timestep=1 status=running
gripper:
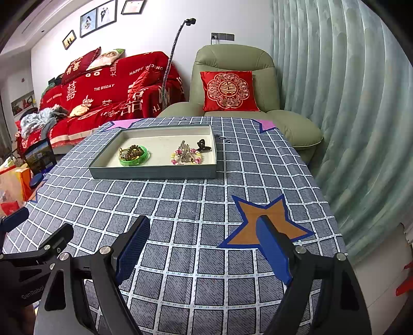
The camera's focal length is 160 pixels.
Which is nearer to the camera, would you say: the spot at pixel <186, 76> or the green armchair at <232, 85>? the green armchair at <232, 85>
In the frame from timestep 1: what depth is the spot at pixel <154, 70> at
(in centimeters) approx. 131.0 cm
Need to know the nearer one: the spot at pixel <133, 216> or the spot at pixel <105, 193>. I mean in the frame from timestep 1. the spot at pixel <133, 216>
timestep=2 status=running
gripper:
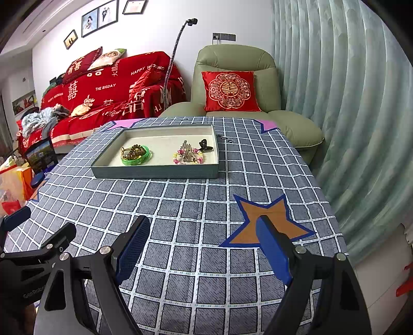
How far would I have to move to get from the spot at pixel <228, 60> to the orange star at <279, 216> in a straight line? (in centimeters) approx. 136.1 cm
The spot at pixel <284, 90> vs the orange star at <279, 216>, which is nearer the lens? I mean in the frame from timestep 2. the orange star at <279, 216>
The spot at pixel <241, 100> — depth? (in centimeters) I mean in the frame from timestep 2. approx. 101.8 cm
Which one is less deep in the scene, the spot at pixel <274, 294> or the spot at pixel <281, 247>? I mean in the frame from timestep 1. the spot at pixel <281, 247>
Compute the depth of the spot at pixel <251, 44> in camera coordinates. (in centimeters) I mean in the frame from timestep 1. approx. 126.3 cm
